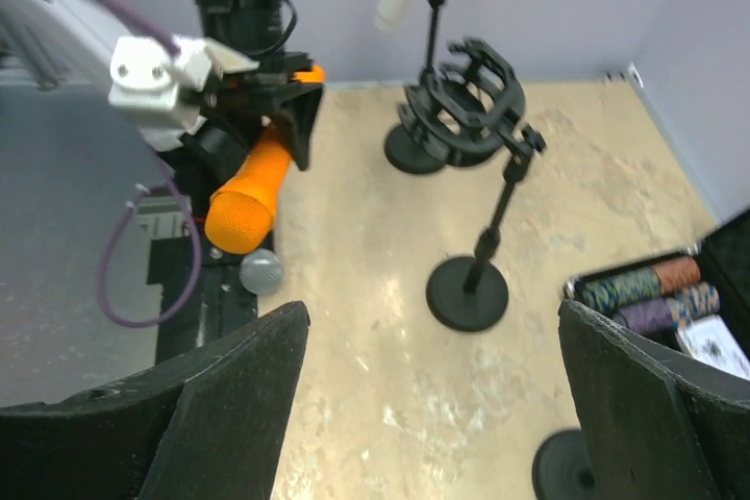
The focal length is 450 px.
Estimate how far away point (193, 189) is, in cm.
53.5
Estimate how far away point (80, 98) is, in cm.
68.4
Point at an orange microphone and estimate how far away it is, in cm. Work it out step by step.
Location: (241, 216)
Edges: (233, 177), (276, 211)
Size in the image = sqrt((276 - 233)**2 + (211 - 177)**2) = 55 px
Actual size ~ 4.1 cm
Depth = focal length * actual size / size in the image = 450 * 4.1 / 55 = 33.5 cm
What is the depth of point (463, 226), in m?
0.663
